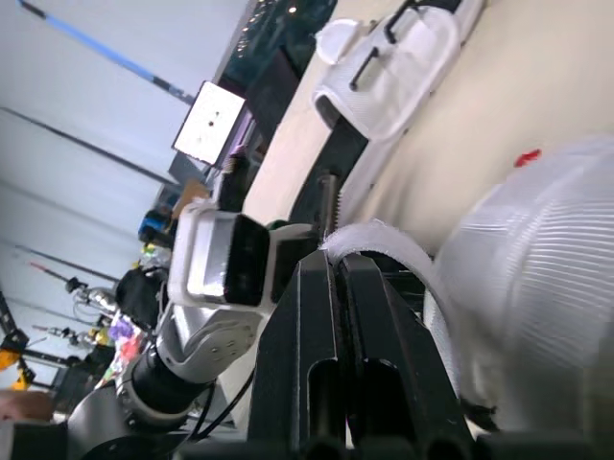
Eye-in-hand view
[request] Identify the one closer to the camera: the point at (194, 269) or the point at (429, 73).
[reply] The point at (194, 269).
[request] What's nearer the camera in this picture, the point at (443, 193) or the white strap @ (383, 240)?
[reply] The white strap @ (383, 240).
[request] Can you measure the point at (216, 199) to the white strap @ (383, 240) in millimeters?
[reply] Roughly 117 mm.
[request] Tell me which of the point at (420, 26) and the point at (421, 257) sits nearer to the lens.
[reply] The point at (421, 257).
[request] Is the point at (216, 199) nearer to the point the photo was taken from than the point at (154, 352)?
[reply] Yep.
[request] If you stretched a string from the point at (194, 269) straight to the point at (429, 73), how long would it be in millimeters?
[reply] Roughly 224 mm.
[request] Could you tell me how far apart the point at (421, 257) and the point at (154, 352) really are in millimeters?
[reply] Roughly 250 mm.
